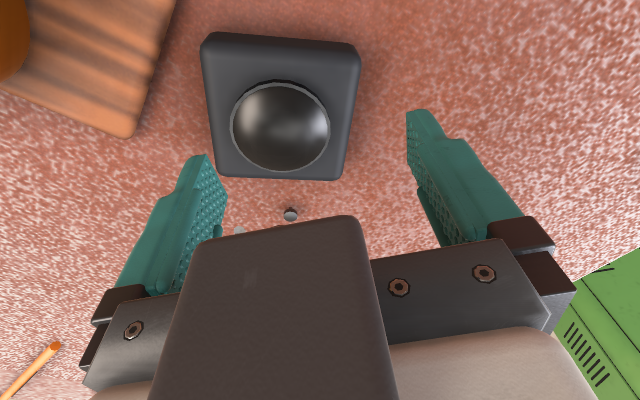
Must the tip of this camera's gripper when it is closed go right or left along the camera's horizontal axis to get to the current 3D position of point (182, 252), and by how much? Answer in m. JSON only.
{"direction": "left", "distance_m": 0.042}

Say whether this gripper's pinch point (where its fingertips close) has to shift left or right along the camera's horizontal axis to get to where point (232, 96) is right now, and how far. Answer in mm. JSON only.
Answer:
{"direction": "left", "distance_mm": 45}

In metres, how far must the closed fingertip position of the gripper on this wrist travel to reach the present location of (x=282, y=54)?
0.060

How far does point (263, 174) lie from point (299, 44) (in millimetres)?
86

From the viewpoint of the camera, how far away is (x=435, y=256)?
72mm

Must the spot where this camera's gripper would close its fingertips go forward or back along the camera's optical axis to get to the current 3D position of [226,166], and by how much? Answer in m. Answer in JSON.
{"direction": "forward", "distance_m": 0.055}

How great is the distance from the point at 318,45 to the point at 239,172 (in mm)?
95

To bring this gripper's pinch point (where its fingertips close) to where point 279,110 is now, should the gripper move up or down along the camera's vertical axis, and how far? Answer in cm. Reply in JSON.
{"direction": "up", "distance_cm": 2.8}

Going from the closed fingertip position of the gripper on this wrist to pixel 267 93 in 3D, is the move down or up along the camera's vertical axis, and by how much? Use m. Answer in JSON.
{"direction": "up", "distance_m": 0.036}

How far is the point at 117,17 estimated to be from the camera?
16.6 cm

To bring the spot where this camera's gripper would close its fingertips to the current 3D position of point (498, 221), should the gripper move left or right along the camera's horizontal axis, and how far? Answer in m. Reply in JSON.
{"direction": "right", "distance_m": 0.053}

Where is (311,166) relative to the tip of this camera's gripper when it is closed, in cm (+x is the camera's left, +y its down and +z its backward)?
(0.1, -0.2, -6.0)

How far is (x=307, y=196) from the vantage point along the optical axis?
274mm

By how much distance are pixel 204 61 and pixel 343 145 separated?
0.309 feet

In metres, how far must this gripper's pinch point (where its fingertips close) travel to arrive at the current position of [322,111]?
0.040

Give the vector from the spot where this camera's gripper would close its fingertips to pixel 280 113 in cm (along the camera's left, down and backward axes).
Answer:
(1.7, -2.6, -1.8)

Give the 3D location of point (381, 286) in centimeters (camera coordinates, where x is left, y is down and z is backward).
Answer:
(-1.3, 1.9, -6.9)

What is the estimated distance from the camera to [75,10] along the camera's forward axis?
0.162 metres

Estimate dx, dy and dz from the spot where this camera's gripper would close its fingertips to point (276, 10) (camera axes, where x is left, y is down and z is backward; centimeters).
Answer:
(2.0, -8.6, -2.3)

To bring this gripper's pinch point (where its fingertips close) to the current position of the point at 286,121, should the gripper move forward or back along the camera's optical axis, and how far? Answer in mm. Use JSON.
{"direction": "forward", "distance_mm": 21}
